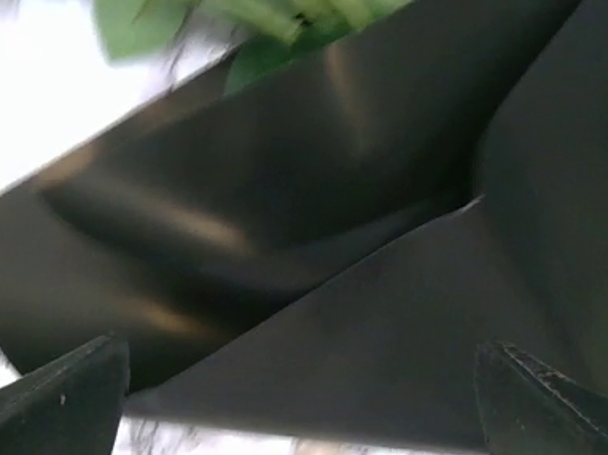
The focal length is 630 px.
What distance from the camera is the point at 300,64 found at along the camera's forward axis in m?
0.20

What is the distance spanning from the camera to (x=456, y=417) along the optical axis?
9.55 inches

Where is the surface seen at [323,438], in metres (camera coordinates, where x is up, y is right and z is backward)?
(-0.083, 0.008, -0.241)

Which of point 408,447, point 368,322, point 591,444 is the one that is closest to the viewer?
point 591,444

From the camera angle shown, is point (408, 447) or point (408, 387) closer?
point (408, 387)

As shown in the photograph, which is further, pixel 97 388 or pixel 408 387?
pixel 408 387

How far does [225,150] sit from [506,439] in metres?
0.12

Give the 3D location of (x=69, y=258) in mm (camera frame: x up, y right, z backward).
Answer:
(-13, -99, -266)

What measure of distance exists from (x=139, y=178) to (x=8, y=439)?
119 mm

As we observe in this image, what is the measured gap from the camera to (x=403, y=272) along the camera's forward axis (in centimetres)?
21.6

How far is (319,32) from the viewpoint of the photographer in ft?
0.76

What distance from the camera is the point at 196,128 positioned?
0.20 metres

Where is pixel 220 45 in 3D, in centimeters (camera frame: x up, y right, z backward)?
(7.5, -3.4, -26.5)

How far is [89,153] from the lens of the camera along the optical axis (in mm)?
262

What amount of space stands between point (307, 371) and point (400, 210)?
67mm

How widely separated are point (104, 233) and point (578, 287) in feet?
0.58

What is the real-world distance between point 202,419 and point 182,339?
46 mm

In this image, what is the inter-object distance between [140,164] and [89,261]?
84 millimetres

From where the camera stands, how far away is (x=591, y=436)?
0.08m

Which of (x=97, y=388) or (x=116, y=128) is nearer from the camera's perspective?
(x=97, y=388)

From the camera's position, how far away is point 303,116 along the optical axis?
20.0 cm

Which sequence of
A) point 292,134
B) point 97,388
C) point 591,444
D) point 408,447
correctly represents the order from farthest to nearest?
point 408,447 → point 292,134 → point 97,388 → point 591,444

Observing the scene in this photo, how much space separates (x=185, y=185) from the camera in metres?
0.20
